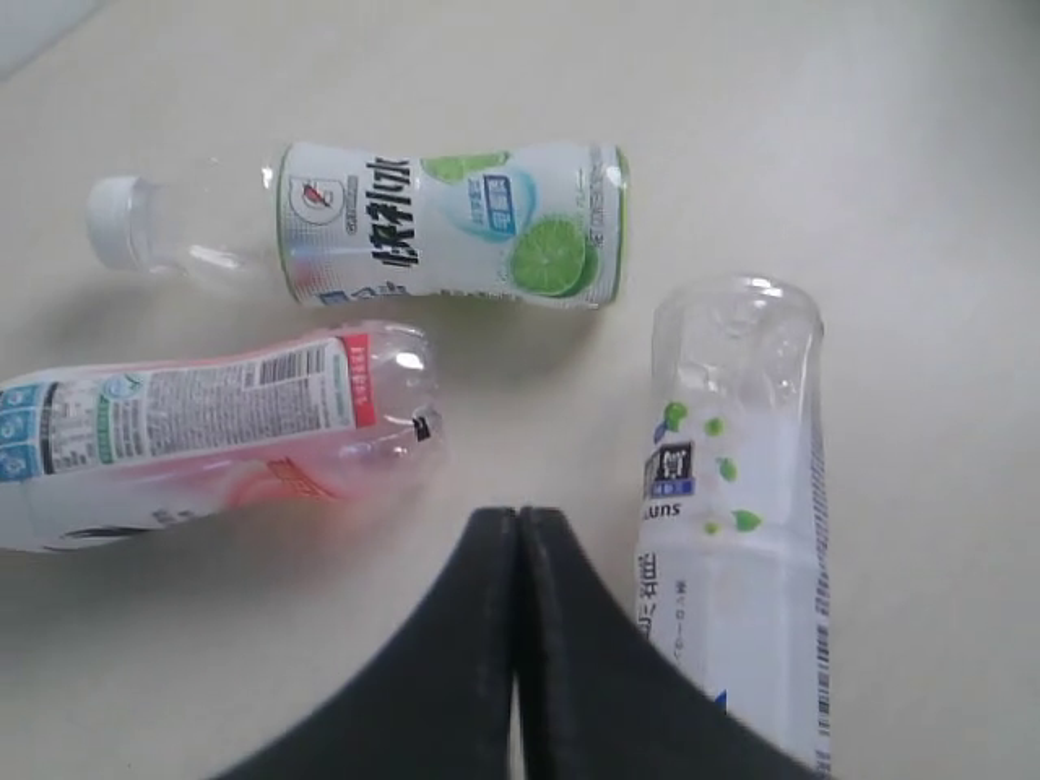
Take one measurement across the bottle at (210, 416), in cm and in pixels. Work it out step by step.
Actual size ≈ 5.3 cm
Opposite edges: (202, 362), (224, 508)
Apparent size = √((224 − 202)² + (508 − 362)²) = 148 px
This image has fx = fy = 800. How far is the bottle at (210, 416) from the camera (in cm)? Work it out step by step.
Depth = focal length × actual size / apparent size = 800 × 5.3 / 148 = 28.6 cm
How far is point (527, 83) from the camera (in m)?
0.43
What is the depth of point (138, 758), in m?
0.29
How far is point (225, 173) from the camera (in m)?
0.32
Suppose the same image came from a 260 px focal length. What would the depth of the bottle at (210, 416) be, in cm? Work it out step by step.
Depth = focal length × actual size / apparent size = 260 × 5.3 / 148 = 9.3 cm
